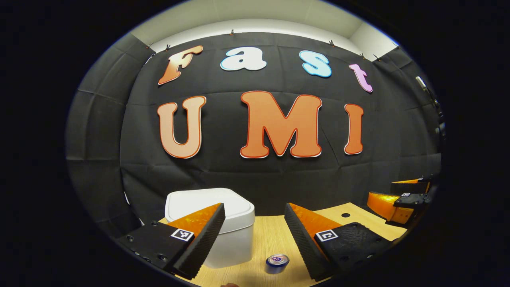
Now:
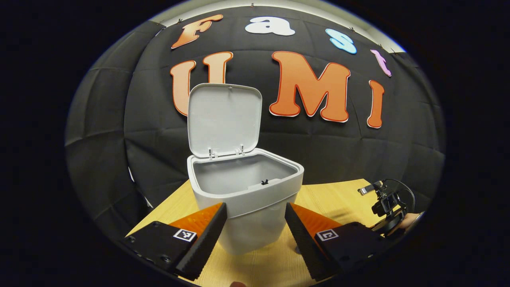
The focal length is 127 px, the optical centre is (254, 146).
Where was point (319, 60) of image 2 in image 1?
[288, 95]
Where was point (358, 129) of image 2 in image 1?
[335, 159]
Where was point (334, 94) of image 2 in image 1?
[303, 130]
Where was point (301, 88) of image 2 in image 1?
[269, 129]
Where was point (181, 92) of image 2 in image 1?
[166, 133]
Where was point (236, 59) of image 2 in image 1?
[210, 103]
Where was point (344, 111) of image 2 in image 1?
[316, 145]
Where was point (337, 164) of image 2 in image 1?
[316, 196]
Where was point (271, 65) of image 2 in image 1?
[240, 107]
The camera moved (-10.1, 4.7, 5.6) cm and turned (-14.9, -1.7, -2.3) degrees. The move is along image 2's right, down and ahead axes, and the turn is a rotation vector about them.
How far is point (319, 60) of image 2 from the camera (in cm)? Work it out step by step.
Match in image 1: (288, 95)
Lens distortion: too large to triangulate
Estimated depth ≈ 37.7 cm
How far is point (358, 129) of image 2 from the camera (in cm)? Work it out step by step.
Match in image 1: (335, 159)
Lens distortion: too large to triangulate
Estimated depth ≈ 46.9 cm
